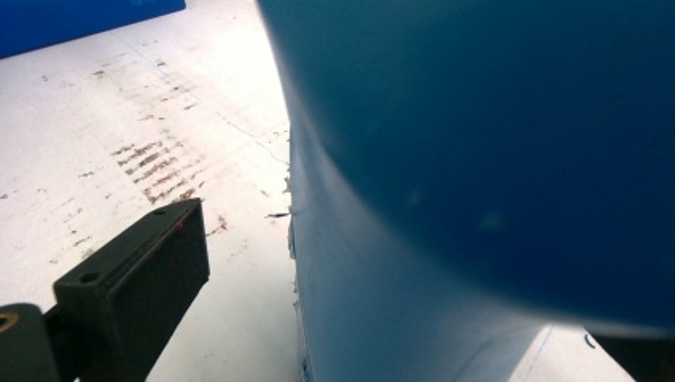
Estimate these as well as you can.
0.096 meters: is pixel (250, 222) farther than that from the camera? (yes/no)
Yes
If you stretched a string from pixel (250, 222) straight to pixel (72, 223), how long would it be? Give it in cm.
9.8 centimeters
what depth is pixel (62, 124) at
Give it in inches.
9.8 inches
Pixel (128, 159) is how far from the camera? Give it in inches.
8.9 inches
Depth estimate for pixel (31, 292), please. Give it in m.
0.163 meters
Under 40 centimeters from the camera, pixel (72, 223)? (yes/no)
Yes
